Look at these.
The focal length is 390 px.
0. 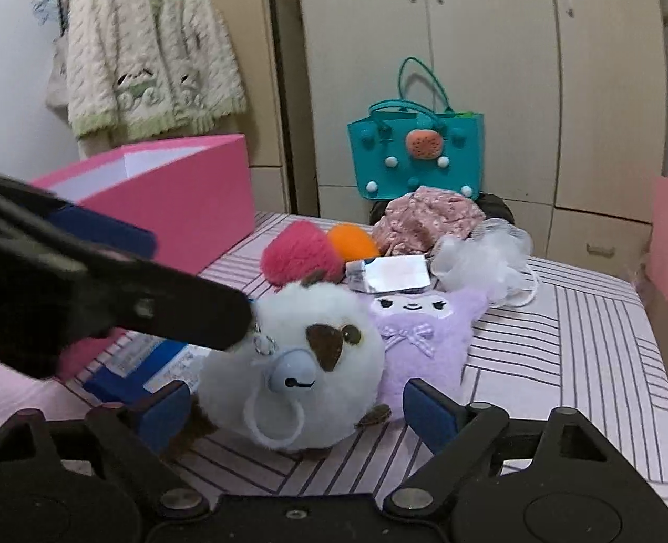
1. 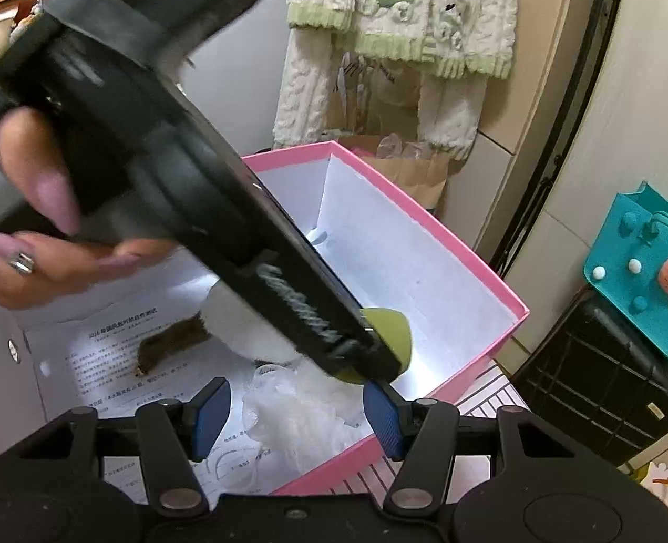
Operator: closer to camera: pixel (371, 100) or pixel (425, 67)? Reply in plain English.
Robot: The closer one is pixel (425, 67).
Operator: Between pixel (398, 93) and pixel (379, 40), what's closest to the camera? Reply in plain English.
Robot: Closer: pixel (379, 40)
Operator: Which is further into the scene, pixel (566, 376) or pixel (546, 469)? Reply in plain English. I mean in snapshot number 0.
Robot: Pixel (566, 376) lies farther out.
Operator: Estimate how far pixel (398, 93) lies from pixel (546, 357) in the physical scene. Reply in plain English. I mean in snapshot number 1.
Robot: roughly 88.5 centimetres
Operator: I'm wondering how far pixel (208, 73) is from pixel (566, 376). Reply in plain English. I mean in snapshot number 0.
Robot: Somewhere around 116.3 centimetres.
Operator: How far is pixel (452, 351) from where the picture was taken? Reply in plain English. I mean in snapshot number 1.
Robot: Its depth is about 26.2 centimetres.
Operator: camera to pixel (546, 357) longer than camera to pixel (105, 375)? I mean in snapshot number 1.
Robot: Yes.
